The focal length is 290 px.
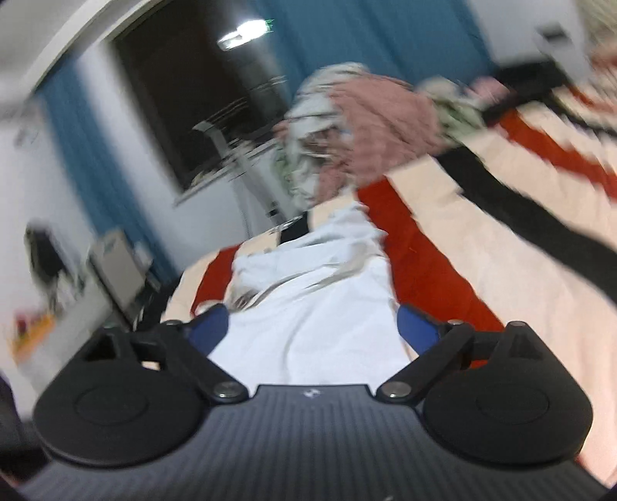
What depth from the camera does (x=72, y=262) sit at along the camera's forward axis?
1.37 m

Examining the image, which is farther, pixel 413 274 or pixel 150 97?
pixel 150 97

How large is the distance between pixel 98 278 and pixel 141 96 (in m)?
1.32

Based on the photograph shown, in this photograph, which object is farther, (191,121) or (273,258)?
(191,121)

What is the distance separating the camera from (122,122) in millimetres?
1569

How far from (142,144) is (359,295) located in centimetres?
193.7

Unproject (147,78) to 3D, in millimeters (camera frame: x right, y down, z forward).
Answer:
(-1172, -1141, 1537)

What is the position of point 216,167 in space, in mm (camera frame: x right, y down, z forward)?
(-644, -484, 1792)

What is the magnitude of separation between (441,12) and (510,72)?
0.59 m

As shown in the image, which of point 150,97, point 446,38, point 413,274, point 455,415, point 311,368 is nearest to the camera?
point 455,415

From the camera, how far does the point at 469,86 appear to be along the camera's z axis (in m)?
1.47

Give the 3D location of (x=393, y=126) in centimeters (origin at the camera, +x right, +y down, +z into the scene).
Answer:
(32.4, -45.9, 107.3)

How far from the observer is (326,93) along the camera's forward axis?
1.17 metres

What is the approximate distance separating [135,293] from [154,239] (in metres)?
0.63

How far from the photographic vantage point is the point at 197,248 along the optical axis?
74.42 inches

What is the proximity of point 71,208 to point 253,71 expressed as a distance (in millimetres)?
1617

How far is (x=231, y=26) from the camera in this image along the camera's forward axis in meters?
1.46

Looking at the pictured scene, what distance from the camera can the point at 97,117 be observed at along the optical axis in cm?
149.3

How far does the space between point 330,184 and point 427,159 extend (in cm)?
64.8

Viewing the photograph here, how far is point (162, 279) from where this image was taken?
1.80m

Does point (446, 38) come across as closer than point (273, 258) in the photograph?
No

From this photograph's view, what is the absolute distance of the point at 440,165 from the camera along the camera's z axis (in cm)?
57.5

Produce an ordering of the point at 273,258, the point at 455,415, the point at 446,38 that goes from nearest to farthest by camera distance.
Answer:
the point at 455,415
the point at 273,258
the point at 446,38
